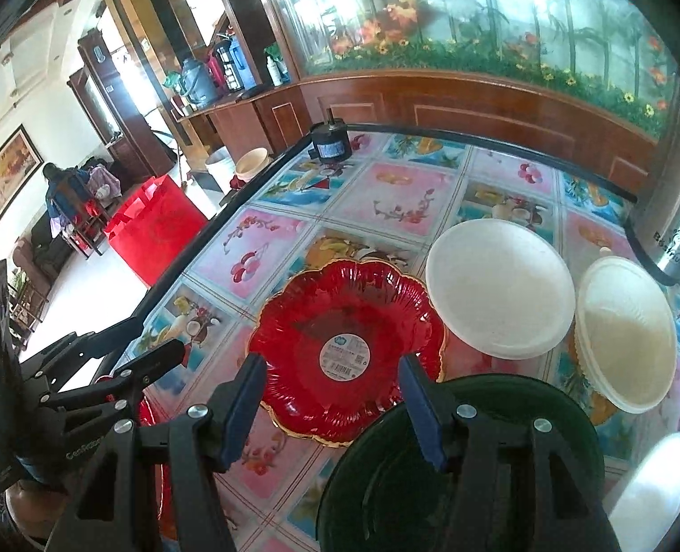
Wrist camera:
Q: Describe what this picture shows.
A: A gripper reaches over a table with a patterned cover that holds a shiny red dish, a dark green dish and several white bowls, with a room and a red bag in the background.
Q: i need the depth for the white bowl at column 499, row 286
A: About 0.227m.
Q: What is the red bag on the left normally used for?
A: It is used for carrying things such as shopping or gifts.
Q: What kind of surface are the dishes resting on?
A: A table with a patterned, tile-print cover
